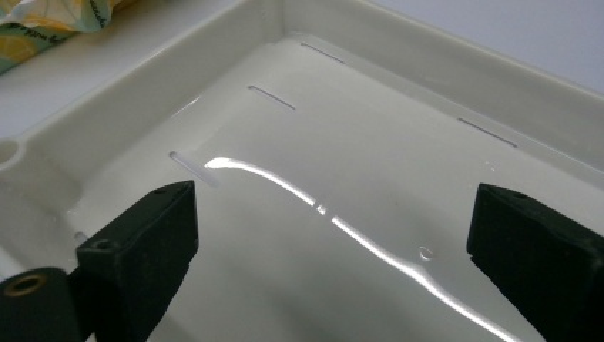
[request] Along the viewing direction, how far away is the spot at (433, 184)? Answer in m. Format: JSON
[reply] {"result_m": 0.159}
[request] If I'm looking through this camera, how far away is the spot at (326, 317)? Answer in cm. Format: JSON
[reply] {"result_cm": 12.6}
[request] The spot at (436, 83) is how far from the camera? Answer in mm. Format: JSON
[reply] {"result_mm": 188}
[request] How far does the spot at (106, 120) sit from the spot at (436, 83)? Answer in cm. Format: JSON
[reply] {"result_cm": 18.2}
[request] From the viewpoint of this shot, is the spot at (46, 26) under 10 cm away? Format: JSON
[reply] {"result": false}
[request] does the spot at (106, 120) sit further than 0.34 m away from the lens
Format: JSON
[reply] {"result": false}
